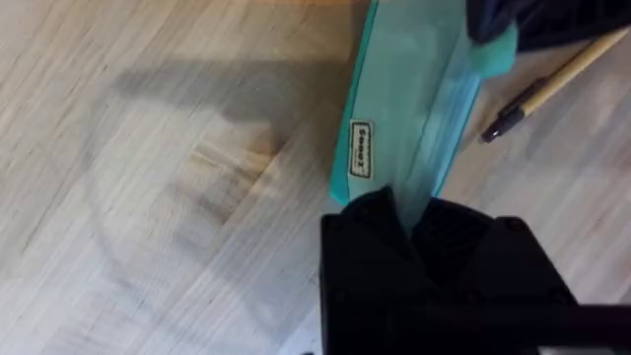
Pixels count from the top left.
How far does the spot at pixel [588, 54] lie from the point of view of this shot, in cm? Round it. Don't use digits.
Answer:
Twenty-seven centimetres
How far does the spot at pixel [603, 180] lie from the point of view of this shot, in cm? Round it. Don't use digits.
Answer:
Thirty centimetres
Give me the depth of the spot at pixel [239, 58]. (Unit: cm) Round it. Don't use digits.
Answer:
Twenty-four centimetres
